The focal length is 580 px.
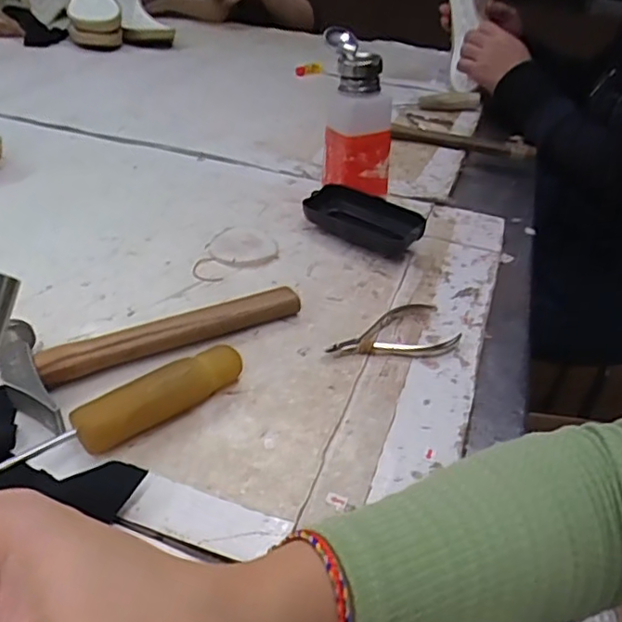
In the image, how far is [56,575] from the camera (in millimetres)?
144

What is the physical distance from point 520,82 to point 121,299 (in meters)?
0.698

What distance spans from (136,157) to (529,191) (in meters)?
0.469

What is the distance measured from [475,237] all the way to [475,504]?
1.211ft

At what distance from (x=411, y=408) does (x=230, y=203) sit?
308mm

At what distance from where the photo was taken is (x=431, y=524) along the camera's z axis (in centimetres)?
21.4

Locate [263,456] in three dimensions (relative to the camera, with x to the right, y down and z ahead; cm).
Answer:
(-2.7, 8.3, 32.9)

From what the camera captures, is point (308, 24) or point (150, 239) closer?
point (150, 239)

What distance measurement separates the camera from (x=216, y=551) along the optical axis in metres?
0.281

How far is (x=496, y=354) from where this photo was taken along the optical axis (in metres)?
0.442

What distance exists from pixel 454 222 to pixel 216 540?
404mm

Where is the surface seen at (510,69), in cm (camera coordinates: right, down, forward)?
(29.0, -35.2, 84.2)

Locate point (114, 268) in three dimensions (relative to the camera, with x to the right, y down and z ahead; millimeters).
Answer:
(-159, -34, 468)

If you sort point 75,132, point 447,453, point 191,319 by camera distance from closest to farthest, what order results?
point 447,453 → point 191,319 → point 75,132

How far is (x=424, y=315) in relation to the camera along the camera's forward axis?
0.445 m

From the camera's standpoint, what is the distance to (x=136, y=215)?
53.7 centimetres

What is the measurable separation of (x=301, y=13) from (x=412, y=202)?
85.3 cm

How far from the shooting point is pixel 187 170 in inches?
25.21

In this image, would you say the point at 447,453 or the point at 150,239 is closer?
the point at 447,453

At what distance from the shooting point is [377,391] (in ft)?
1.236

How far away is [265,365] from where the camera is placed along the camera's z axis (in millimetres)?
390

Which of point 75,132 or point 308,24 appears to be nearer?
point 75,132

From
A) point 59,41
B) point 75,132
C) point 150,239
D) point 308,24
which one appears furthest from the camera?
point 308,24
